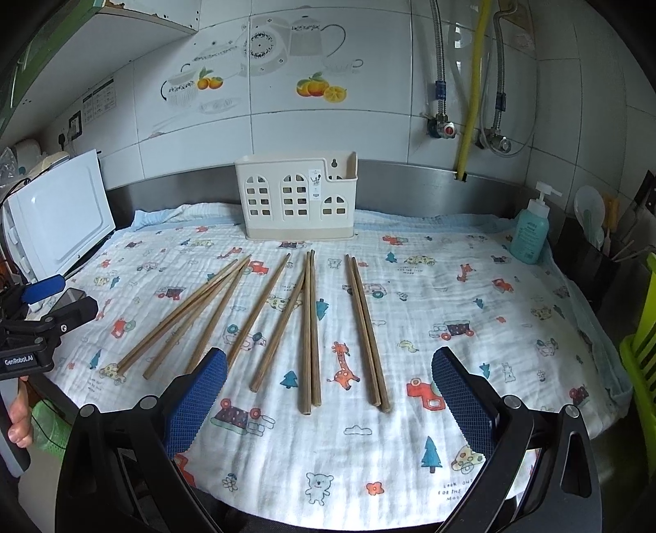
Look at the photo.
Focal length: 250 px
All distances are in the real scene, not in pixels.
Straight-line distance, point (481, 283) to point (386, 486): 12 inches.
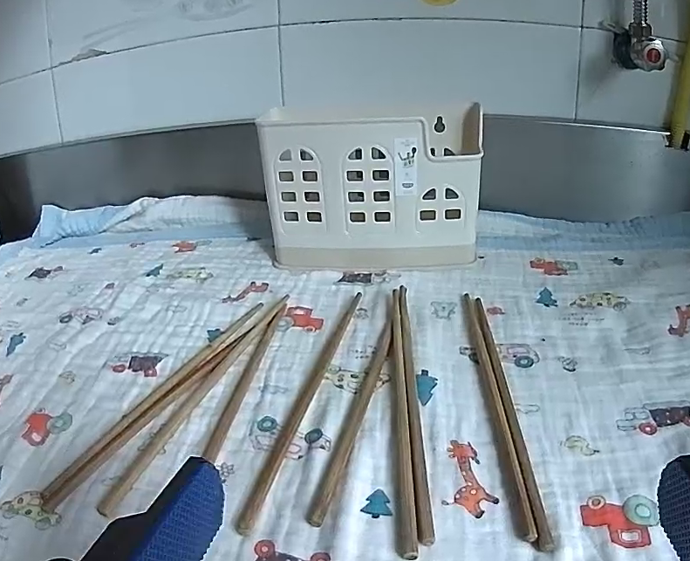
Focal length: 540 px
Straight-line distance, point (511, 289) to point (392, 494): 9 inches.
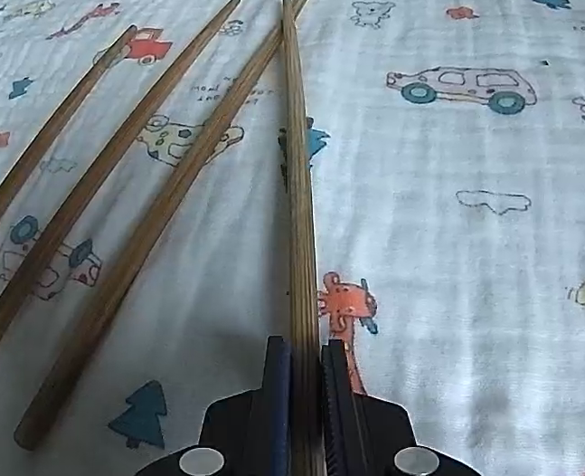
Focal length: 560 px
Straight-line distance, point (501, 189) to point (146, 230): 4 inches.
